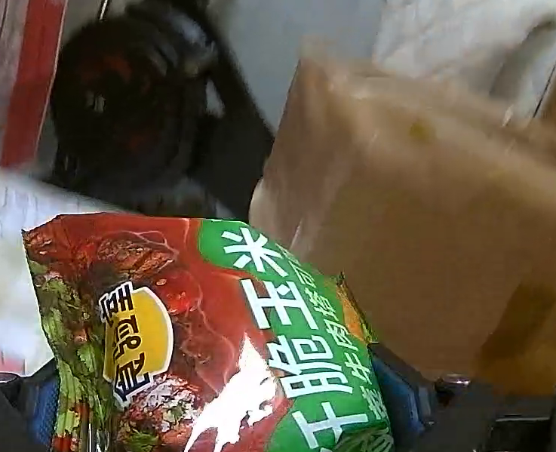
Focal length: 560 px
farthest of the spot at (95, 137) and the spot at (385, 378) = the spot at (95, 137)
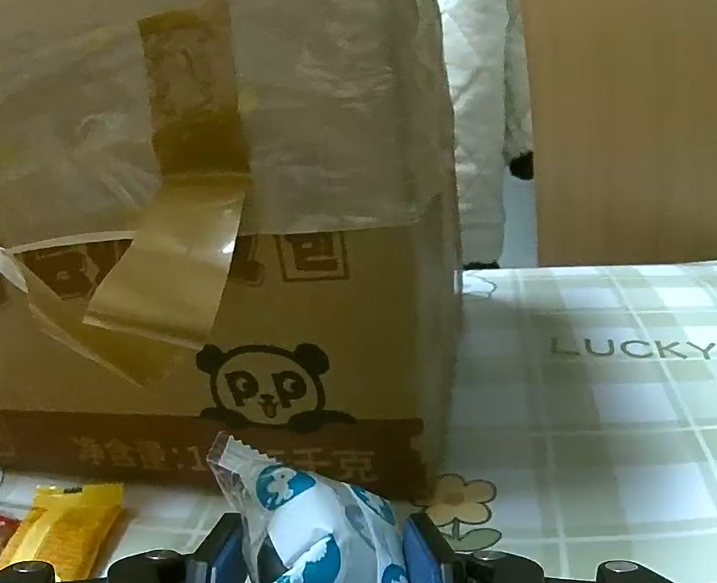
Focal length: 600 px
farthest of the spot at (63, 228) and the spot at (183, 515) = the spot at (183, 515)
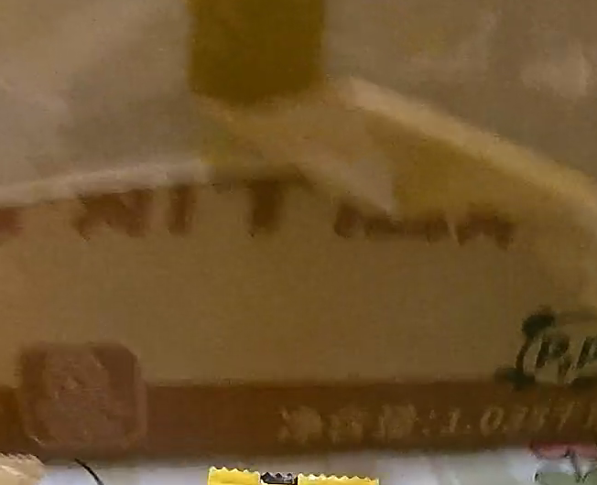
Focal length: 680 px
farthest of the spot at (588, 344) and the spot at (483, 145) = the spot at (588, 344)
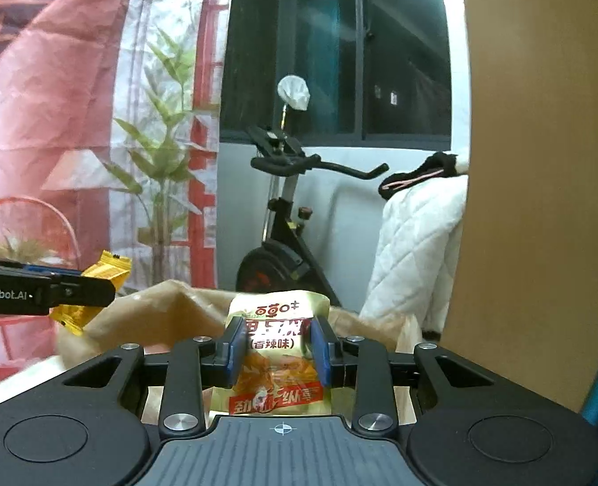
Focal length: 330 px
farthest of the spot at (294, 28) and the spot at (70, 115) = the spot at (294, 28)
